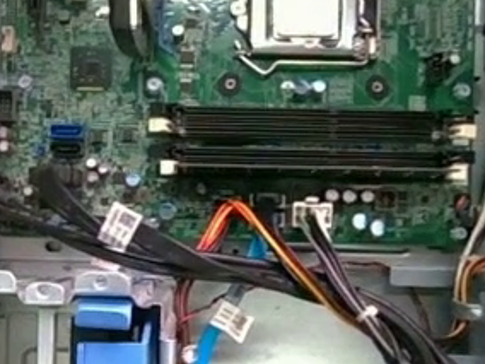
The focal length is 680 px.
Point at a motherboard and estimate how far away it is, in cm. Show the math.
Position in the image: (234, 16)
Endpoints: (0, 34), (473, 43)
Span in the image = √((473 - 0)² + (43 - 34)²) = 473 px
Physical span ≈ 24.3 cm
Depth = focal length × physical span / span in the image = 680 × 24.3 / 473 = 34.9 cm
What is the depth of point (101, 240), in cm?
28.6
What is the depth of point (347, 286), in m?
0.29
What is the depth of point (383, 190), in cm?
34.1
